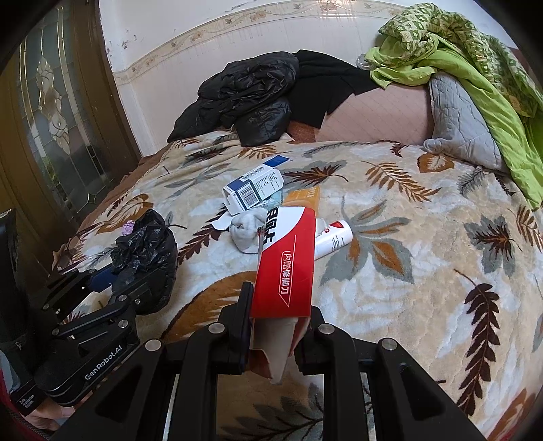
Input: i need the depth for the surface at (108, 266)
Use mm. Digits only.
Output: 145
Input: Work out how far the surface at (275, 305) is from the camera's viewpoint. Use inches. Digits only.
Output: 3.1
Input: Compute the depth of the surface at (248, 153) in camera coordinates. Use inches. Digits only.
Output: 20.1
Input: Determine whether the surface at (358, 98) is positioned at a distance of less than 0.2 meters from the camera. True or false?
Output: false
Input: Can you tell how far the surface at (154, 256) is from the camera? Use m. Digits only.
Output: 0.155
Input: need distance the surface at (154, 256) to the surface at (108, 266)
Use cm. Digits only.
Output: 5.0
